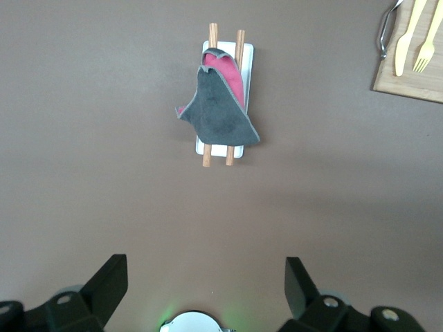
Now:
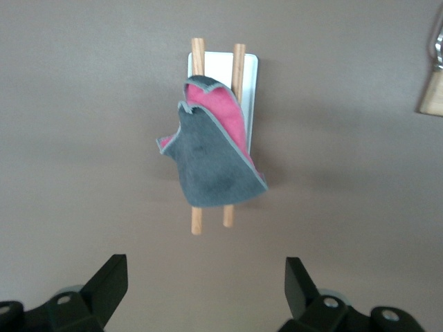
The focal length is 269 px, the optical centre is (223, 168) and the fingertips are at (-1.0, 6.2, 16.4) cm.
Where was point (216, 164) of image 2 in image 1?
[222, 112]
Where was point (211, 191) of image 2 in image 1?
[218, 132]
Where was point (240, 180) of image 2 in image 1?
[239, 126]
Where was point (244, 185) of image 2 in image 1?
[242, 130]
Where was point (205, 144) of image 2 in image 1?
[216, 96]
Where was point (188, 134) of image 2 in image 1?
[204, 88]
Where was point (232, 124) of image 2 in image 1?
[235, 85]
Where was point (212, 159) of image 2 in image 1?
[220, 108]
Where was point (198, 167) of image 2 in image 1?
[210, 113]
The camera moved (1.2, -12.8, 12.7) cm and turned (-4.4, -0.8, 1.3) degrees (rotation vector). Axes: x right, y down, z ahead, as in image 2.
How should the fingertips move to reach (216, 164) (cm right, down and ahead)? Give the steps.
Match in image 1: (222, 112)
Lens distortion: small
With the camera's turn undone = (222, 112) rotated by (4.4, 0.8, -1.3) degrees = (224, 90)
Shift in y = 90 - 164 = -74 px
Pixels from centre = 90 - 168 = -78 px
Depth = (focal length · move down - pixels from centre · move ahead) / shift = (269 · (-12.8) - (-78) · 12.7) / (-74) = (-3443.2 - (-990.6)) / (-74) = -2452.6 / (-74) = 33.1 cm
Right of the camera = (x - centre x) · depth / focal length = (216 - 223) · 33.1 / 269 = -0.9 cm
Down from the camera = (y - centre y) · depth / focal length = (164 - 168) · 33.1 / 269 = -0.5 cm
From the fingertips = (right, down, depth) - fingertips = (-0.9, -0.5, 33.1) - (-1.0, 6.2, 16.4) = (0.1, -6.7, 16.7) cm
If I closed now, would that point be between the fingertips? no
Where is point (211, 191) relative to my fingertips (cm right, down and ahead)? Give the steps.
Match in image 1: (218, 132)
Lens distortion: small
With the camera's turn undone = (218, 132) rotated by (4.4, 0.8, -1.3) degrees = (221, 111)
Shift in y = 111 - 191 = -80 px
Pixels from centre = 111 - 168 = -57 px
Depth = (focal length · move down - pixels from centre · move ahead) / shift = (269 · (-12.8) - (-57) · 12.7) / (-80) = (-3443.2 - (-723.9)) / (-80) = -2719.3 / (-80) = 34.0 cm
Right of the camera = (x - centre x) · depth / focal length = (211 - 223) · 34.0 / 269 = -1.5 cm
Down from the camera = (y - centre y) · depth / focal length = (191 - 168) · 34.0 / 269 = 2.9 cm
From the fingertips = (right, down, depth) - fingertips = (-1.5, 2.9, 34.0) - (-1.0, 6.2, 16.4) = (-0.5, -3.3, 17.6) cm
If I closed now, would that point be between the fingertips? no
